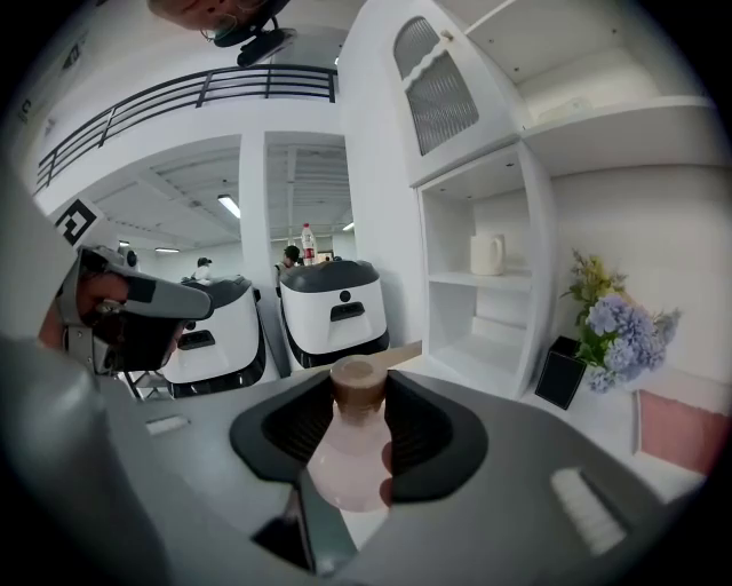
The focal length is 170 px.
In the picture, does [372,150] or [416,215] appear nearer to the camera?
[416,215]

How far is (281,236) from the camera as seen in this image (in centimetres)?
477.0

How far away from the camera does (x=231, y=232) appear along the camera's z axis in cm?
400.6

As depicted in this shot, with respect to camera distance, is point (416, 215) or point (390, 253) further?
point (390, 253)

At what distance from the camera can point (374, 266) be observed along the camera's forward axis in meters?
1.30

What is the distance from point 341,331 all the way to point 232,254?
17.944 feet

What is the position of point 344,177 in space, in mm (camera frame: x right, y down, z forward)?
(-354, -1941, 2708)

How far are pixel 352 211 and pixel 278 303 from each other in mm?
1052

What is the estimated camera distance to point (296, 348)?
0.80 m

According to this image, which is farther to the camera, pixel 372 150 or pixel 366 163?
pixel 366 163

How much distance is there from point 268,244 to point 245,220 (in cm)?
27.5

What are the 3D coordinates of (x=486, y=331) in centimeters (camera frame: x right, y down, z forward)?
(42.7, 14.9, 52.6)

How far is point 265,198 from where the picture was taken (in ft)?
4.24

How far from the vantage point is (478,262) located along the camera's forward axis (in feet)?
1.19

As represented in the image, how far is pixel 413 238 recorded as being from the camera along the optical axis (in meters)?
0.84

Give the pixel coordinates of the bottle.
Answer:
[350,452]

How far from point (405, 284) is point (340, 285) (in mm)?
395

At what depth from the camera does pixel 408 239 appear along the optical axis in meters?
0.87
